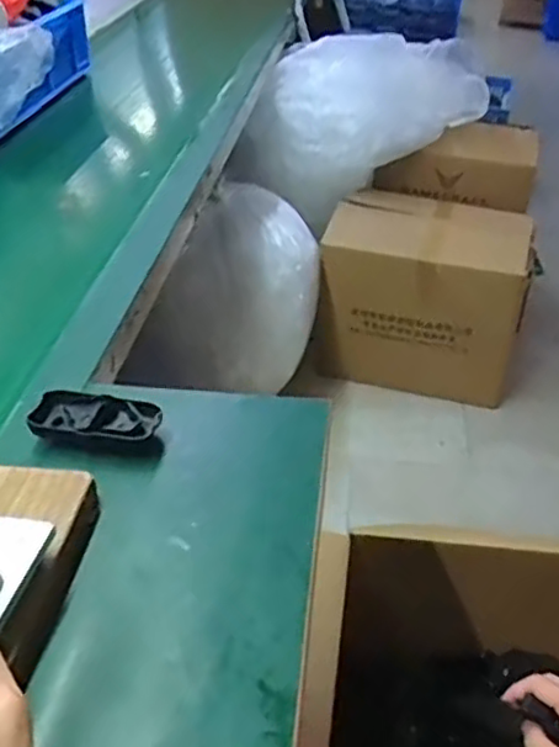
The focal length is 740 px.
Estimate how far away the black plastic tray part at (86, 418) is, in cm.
66.9
